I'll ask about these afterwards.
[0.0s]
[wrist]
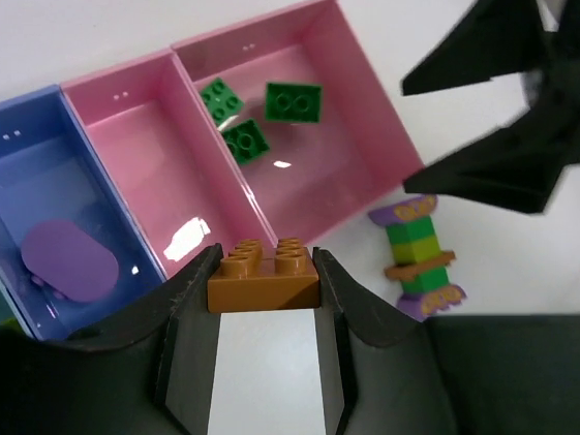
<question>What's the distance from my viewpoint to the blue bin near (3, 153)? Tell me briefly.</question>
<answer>275 millimeters.</answer>
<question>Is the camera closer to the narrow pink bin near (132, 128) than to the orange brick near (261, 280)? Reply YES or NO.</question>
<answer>NO</answer>
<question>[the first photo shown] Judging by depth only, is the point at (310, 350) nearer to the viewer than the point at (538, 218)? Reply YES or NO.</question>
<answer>YES</answer>
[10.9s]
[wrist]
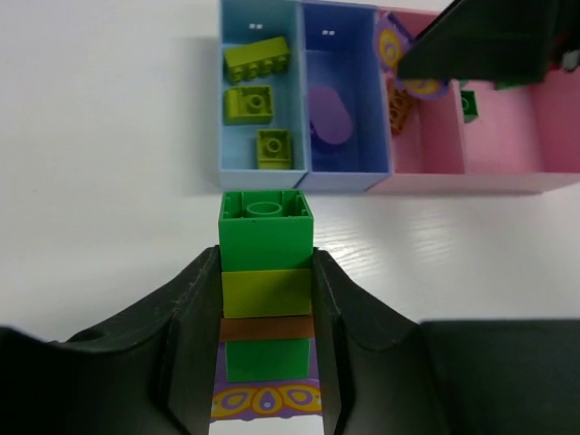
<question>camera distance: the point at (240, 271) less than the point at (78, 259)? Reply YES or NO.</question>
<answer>YES</answer>
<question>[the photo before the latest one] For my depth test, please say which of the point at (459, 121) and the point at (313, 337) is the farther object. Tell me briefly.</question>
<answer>I'd go with the point at (459, 121).</answer>
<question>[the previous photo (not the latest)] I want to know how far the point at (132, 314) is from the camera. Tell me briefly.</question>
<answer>The point at (132, 314) sits about 86 millimeters away.</answer>
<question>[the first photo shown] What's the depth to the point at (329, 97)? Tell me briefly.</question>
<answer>About 392 millimeters from the camera.</answer>
